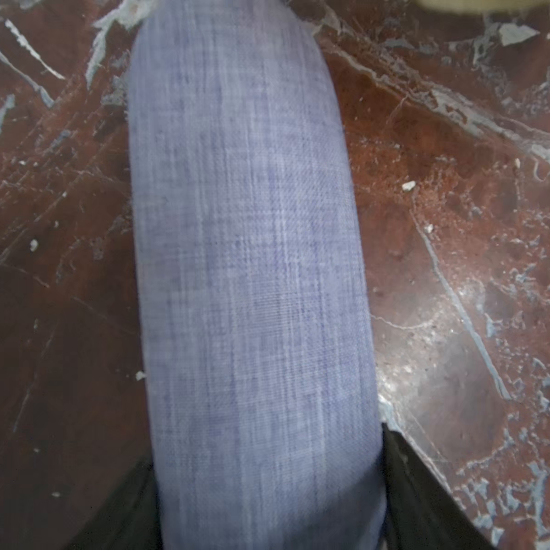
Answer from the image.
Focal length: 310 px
To aim at the cloth seen at (260, 354), where should the TCP go, across and up or down? Use centimeters.

left: 0.5 / up: 4.0

